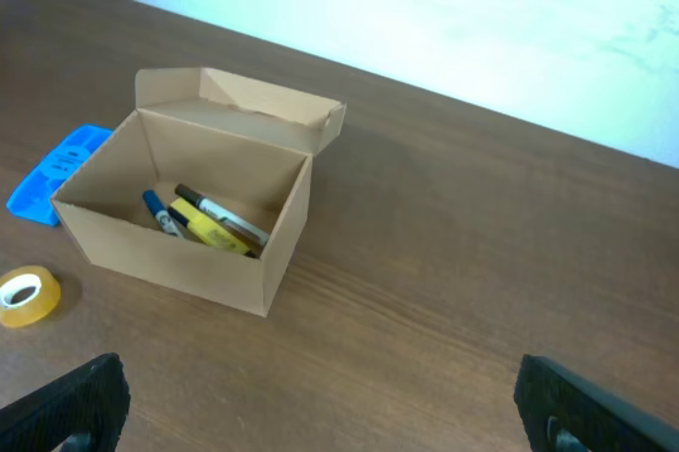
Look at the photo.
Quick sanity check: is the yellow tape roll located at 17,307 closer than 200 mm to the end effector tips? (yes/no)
no
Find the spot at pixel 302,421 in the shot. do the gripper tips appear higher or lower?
In the shot, the gripper tips appear higher than the spot at pixel 302,421.
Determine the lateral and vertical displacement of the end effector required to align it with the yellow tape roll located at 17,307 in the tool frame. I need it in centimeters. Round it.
You'd move 28 cm left and 15 cm down.
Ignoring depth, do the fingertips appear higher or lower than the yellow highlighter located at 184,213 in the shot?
In the shot, the fingertips appear lower than the yellow highlighter located at 184,213.
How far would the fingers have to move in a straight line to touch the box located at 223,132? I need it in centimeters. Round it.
approx 36 cm
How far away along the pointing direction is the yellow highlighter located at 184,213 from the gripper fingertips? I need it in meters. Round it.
Roughly 0.34 m.
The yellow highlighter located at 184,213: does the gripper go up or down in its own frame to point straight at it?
You'd move down.
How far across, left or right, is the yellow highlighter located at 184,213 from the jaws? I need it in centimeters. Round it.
It's 16 cm left.
